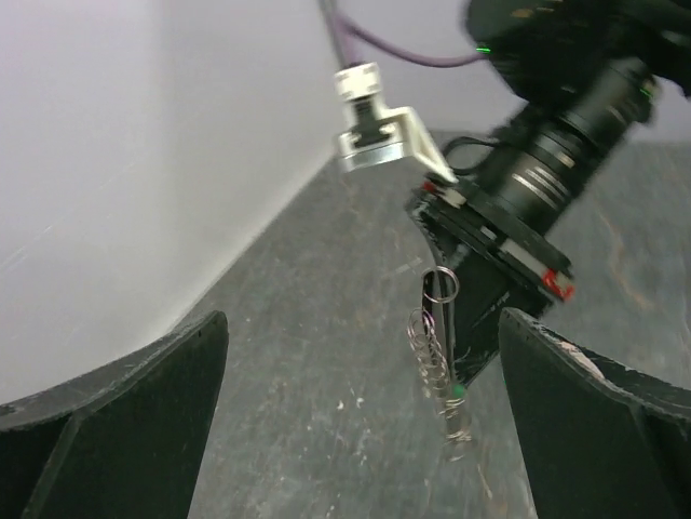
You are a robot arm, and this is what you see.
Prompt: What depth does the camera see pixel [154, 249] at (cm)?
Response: Estimated at 76.4 cm.

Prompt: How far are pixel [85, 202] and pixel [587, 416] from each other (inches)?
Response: Roughly 28.4 in in a straight line.

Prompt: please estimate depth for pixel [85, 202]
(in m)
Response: 0.669 m or so.

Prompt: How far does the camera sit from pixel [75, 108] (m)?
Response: Its depth is about 0.635 m.

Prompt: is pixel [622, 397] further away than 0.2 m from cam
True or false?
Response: False.

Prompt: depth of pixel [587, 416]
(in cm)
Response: About 8.8 cm.

